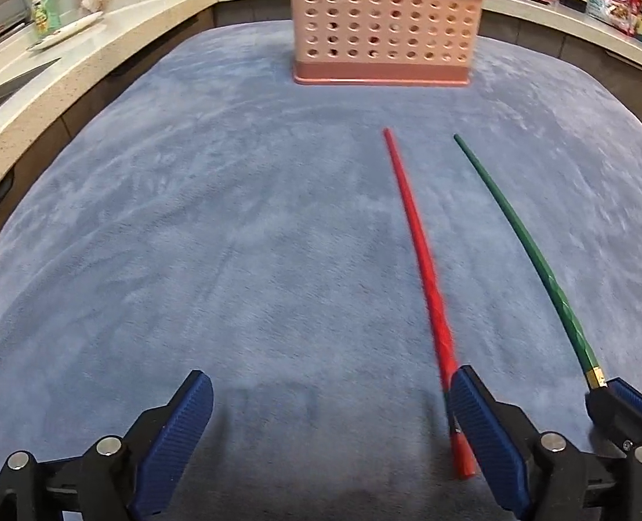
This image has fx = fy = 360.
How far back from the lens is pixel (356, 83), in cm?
approx. 32.0 cm
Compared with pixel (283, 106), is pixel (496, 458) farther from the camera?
no
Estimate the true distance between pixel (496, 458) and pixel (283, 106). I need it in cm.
approx. 29.9 cm
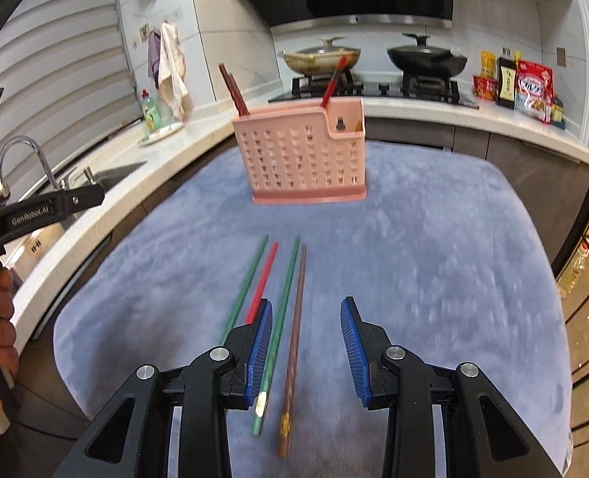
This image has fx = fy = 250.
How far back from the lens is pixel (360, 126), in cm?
approx. 33.8 cm
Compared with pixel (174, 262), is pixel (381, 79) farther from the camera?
yes
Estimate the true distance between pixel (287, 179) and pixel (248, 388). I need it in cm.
approx. 33.5 cm
